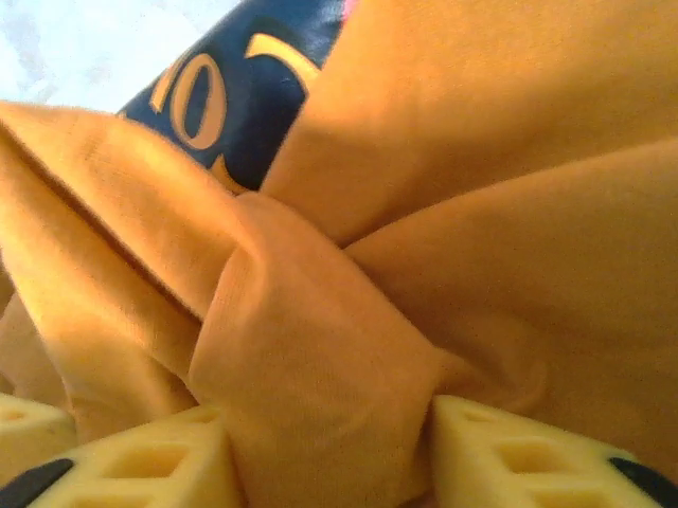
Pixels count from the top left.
In the plane normal to the approach direction, the tool must move to align with the t-shirt at (318, 349) by 0.00 m to the left and 0.03 m up.
